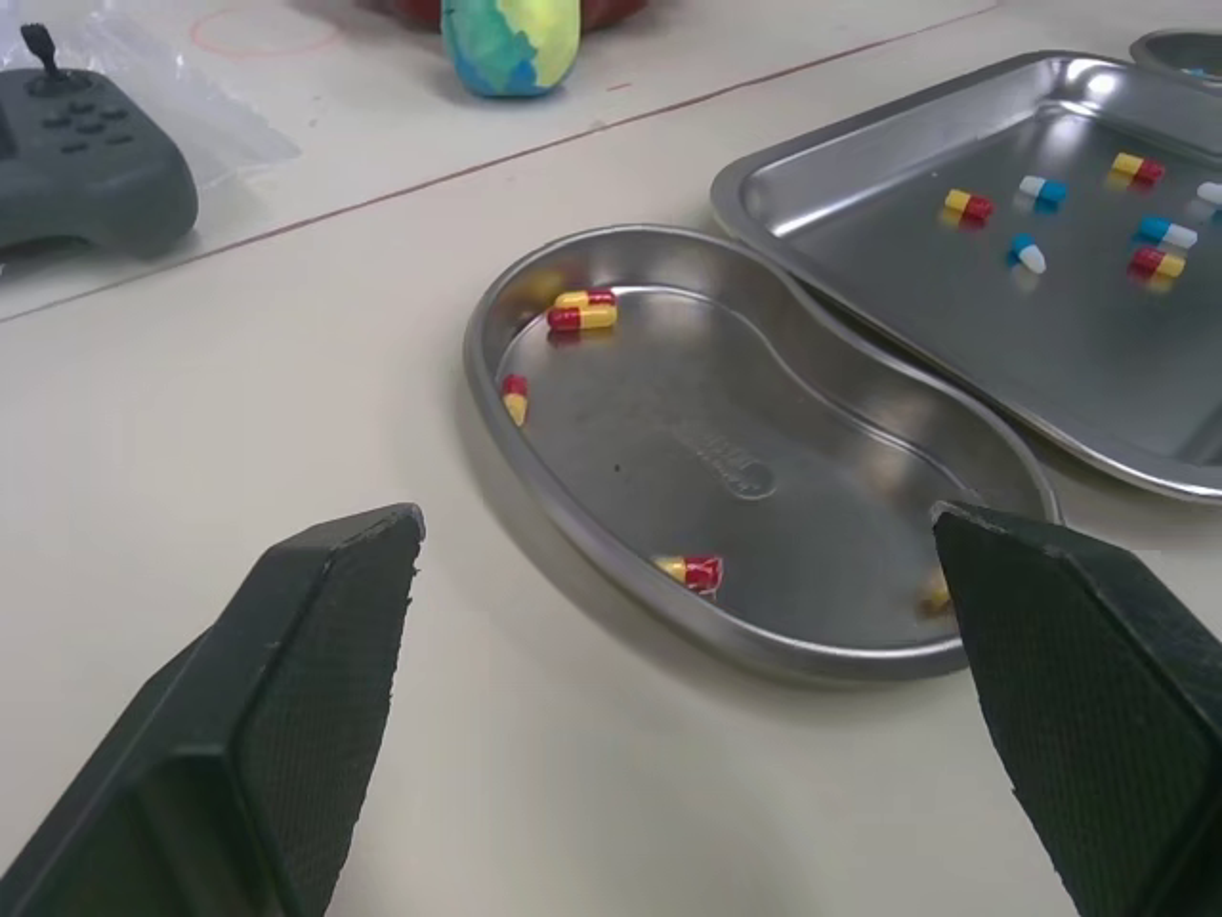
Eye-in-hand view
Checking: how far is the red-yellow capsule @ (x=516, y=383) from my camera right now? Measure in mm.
224 mm
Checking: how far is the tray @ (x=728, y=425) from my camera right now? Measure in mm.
225 mm
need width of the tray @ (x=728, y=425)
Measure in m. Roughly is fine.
0.15 m
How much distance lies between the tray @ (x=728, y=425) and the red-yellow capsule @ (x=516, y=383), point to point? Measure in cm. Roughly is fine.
6 cm
